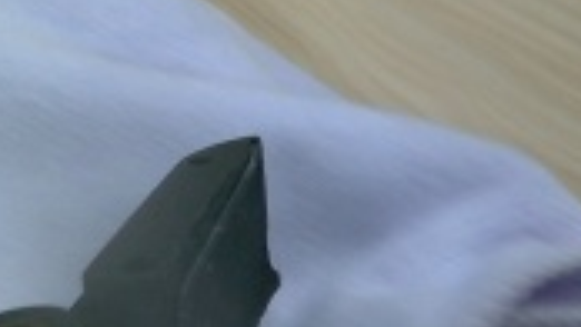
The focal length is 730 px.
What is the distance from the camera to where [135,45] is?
17.9cm

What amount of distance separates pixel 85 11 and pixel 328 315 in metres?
0.10

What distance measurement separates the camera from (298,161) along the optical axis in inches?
5.80

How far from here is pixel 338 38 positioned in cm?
18.2

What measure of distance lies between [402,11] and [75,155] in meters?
0.08

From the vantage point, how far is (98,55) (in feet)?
0.58

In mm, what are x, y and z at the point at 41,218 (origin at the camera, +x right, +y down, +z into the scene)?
(-50, 11, 160)

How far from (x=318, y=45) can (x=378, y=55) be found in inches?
0.62

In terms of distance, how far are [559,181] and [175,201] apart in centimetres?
9.4

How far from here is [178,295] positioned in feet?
0.23

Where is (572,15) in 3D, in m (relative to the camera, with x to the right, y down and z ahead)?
(0.070, -0.037, 0.171)

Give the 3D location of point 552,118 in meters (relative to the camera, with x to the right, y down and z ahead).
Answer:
(0.059, -0.010, 0.157)

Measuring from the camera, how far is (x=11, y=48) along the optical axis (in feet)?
0.59

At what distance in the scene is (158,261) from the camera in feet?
0.24

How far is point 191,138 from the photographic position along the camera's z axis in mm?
160

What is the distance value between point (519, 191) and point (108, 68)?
0.316ft

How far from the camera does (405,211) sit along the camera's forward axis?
0.14m
